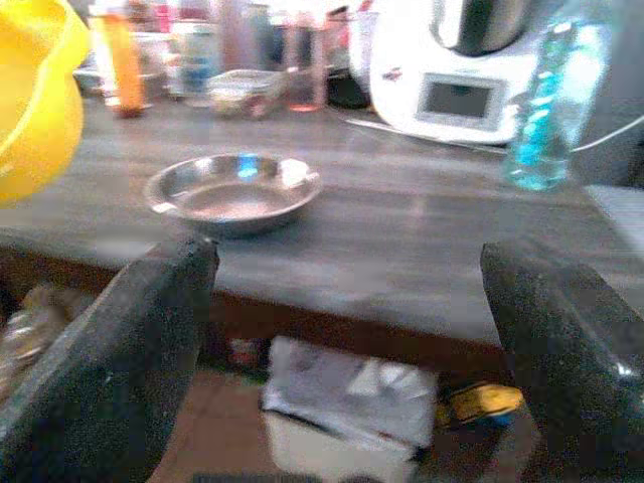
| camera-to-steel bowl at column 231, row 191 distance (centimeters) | 41.1 |
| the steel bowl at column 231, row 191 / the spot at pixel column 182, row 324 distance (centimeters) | 34.5 |
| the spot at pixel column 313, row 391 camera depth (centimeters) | 77.7 |
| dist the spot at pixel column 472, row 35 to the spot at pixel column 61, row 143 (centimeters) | 56.0 |
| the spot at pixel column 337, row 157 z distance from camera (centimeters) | 53.9 |
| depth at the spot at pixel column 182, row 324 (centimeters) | 7.7 |
